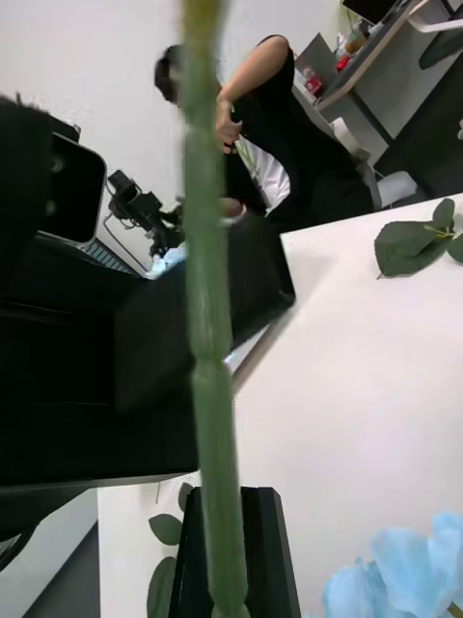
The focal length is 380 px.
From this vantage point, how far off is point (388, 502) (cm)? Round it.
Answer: about 30 cm
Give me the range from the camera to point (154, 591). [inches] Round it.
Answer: about 17 in
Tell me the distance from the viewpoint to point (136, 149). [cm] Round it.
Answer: about 208 cm
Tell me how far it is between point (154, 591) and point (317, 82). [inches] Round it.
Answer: about 88 in
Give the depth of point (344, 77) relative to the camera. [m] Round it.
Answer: about 1.81 m
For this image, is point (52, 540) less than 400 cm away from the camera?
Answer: yep
